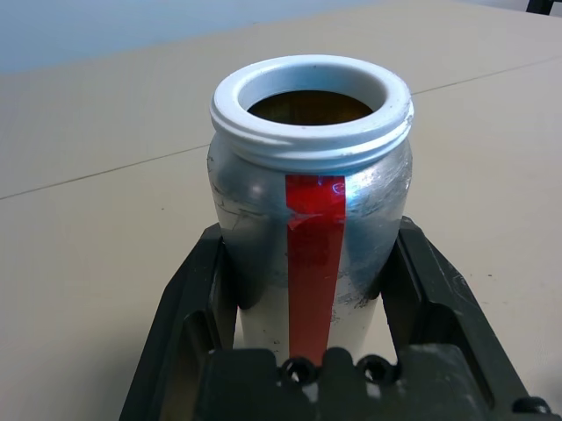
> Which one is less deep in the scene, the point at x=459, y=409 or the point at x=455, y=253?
The point at x=459, y=409
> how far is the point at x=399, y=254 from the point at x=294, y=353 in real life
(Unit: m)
About 0.045 m
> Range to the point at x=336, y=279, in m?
About 0.089 m
